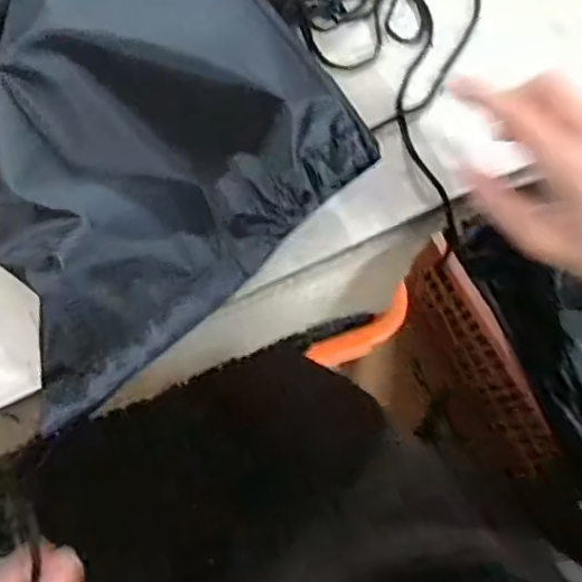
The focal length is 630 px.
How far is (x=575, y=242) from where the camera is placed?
1.161ft

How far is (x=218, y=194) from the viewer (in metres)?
0.394

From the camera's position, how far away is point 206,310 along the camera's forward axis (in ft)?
1.278

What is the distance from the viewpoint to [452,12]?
479mm

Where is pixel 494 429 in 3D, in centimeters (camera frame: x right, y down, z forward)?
(25.6, 16.7, 100.2)

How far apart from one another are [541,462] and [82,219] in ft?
2.494

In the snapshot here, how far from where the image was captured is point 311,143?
14.80 inches

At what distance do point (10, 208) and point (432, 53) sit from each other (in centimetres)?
32.0

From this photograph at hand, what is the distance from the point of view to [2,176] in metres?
0.361

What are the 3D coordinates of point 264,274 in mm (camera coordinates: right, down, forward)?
(-19, -13, 421)

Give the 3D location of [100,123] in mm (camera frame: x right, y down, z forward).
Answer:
(-121, -106, 379)

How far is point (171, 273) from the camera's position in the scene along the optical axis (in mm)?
382

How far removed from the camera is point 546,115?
1.103 ft

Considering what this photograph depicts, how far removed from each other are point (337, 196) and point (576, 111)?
14.7 centimetres

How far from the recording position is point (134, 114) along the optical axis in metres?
0.381

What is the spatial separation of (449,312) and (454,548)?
52.2 cm
